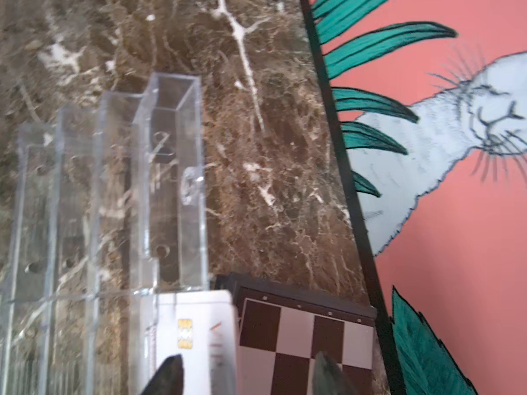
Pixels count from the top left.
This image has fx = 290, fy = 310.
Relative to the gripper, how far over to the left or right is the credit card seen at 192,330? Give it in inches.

0.8 inches left

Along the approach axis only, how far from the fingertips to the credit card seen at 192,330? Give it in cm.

2.9 centimetres

